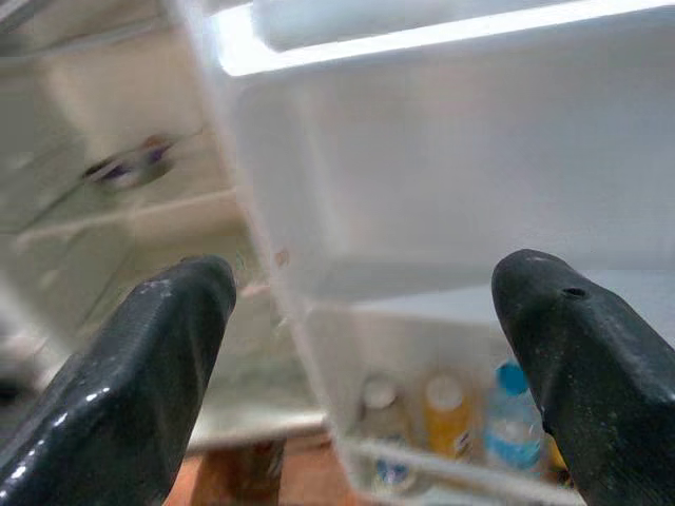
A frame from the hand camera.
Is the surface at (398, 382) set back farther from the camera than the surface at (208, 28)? yes
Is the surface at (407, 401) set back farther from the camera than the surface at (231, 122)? yes
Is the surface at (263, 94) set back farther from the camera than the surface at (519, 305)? yes
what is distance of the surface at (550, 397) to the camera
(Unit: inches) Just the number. 3.1
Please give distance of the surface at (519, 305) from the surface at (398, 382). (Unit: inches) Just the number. 19.5
